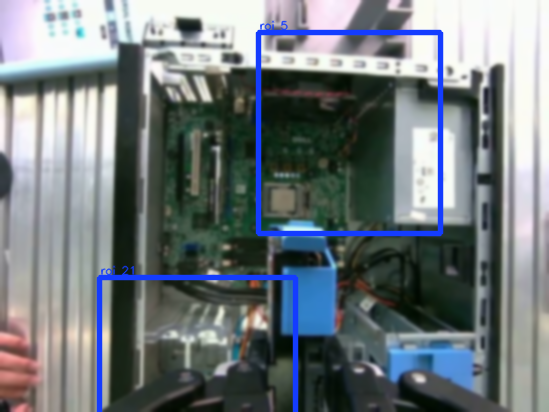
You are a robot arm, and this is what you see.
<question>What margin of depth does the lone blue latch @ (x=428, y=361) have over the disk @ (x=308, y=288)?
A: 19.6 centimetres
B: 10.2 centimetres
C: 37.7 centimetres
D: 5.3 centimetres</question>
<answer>A</answer>
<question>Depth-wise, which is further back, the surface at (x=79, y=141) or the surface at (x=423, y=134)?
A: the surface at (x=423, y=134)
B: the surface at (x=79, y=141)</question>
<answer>B</answer>
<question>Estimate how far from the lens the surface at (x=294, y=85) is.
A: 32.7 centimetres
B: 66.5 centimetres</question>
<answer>A</answer>
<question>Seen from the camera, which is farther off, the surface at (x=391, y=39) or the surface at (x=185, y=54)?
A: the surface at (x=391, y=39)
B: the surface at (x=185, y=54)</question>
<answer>A</answer>
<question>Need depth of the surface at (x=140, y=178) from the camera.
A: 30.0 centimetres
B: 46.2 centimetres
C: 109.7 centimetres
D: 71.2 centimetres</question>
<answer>A</answer>
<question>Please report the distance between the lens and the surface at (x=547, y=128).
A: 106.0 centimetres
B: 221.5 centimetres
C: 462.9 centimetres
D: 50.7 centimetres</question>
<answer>D</answer>
